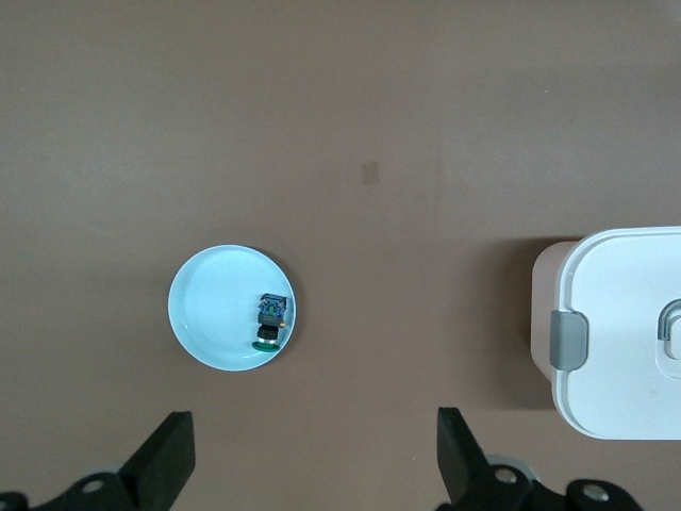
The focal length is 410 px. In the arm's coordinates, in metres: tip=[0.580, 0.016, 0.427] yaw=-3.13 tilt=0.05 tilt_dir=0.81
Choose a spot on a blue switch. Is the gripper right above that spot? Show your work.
Blue switch: pixel (271, 320)
Where the gripper would land: (348, 265)
Offset right in the image ≈ -0.107 m
Offset up in the image ≈ -0.073 m
Image right, in the arm's axes = (cos(yaw), sin(yaw)) = (cos(-3.13), sin(-3.13)) = (-1.000, -0.012)
Image up, in the arm's axes = (-sin(yaw), cos(yaw)) = (0.012, -1.000)
Move = offset right × image right + offset up × image up = -0.107 × (-1.000, -0.012) + (-0.073) × (0.012, -1.000) = (0.106, 0.074) m
Goal = tip + move = (0.580, 0.016) + (0.106, 0.074) = (0.686, 0.090) m
Length of the move = √(0.106² + 0.074²) = 0.129 m
Lined up (within 0.02 m)? 0.129 ≥ 0.02, so no
